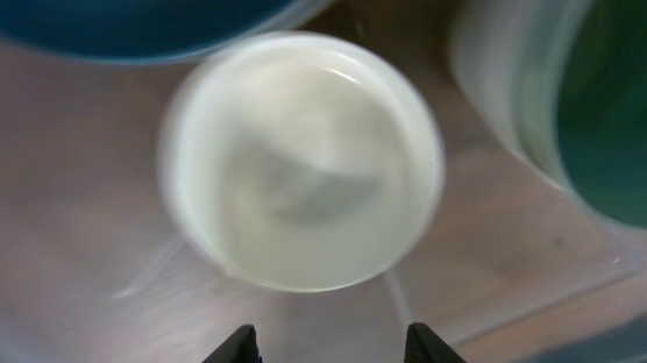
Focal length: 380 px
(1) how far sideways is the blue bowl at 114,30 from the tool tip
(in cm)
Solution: left: 7.9cm
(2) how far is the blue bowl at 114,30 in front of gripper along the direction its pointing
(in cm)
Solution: 7.8cm
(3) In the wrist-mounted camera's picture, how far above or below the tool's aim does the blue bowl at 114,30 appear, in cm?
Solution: up: 7.1cm
